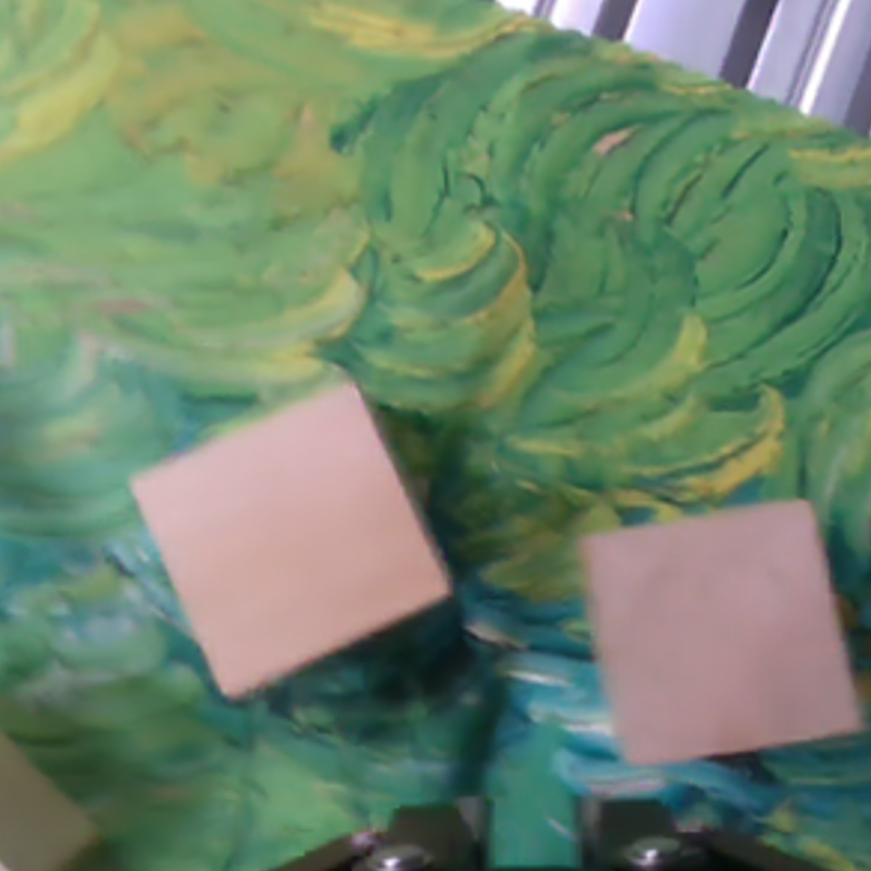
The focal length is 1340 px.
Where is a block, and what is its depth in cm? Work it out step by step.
Position in the image: (711, 592)
Edges: (597, 656), (837, 613)
Span in pixels = √((837 − 597)² + (656 − 613)²) = 244 px
Real span ≈ 6.1 cm
Depth = focal length × real span ÷ span in pixels = 1340 × 6.1 ÷ 244 = 33.5 cm
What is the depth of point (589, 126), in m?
0.40
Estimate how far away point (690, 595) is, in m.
0.33
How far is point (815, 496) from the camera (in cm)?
39.4
